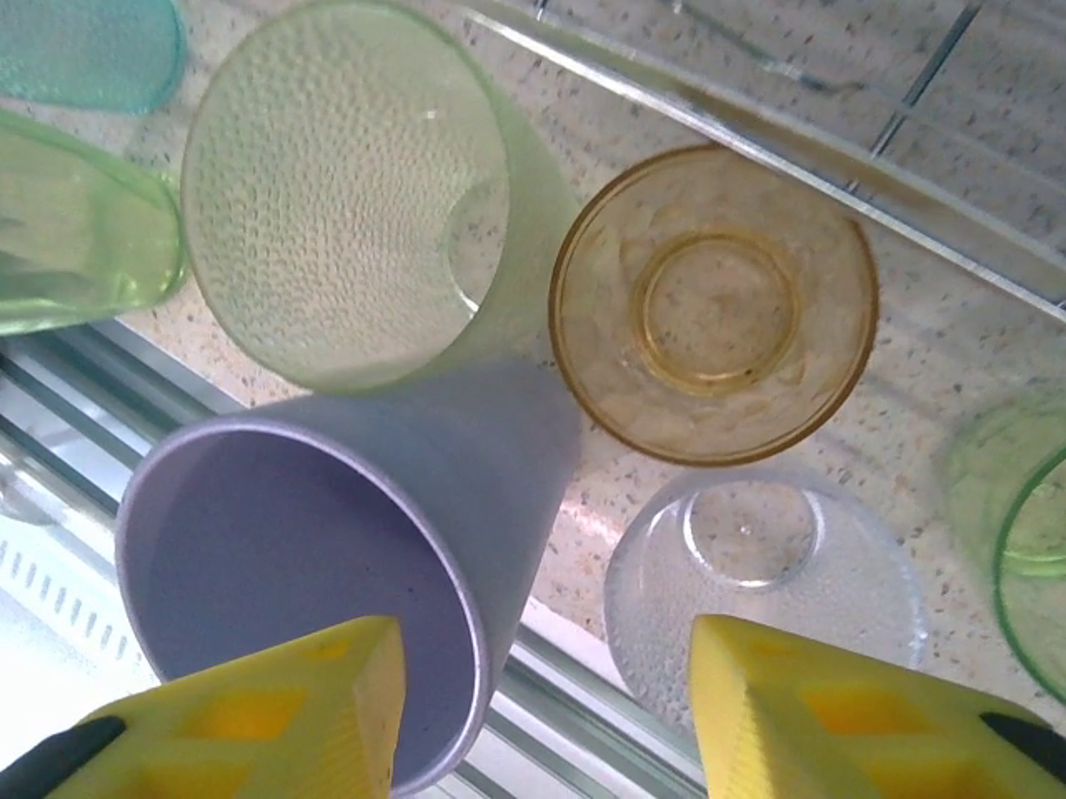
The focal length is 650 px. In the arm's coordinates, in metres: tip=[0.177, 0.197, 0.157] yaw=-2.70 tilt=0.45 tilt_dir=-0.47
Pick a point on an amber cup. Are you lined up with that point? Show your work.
Amber cup: pixel (715, 300)
Where the gripper would land: (659, 459)
Error right in the picture ≈ 0.018 m
Error up in the picture ≈ 0.055 m
Picture right, in the arm's axes = (cos(yaw), sin(yaw)) = (cos(-2.70), sin(-2.70)) = (-0.904, -0.427)
Picture up, in the arm's axes = (-sin(yaw), cos(yaw)) = (0.427, -0.904)
Move = error right · picture right + error up · picture up = 0.018 · (-0.904, -0.427) + 0.055 · (0.427, -0.904) = (0.007, -0.057) m
New position = tip + move = (0.177, 0.197) + (0.007, -0.057) = (0.184, 0.140) m
Distance to move = √(0.007² + (-0.057)²) = 0.057 m
Lined up (within 0.02 m)? 0.057 ≥ 0.02, so no
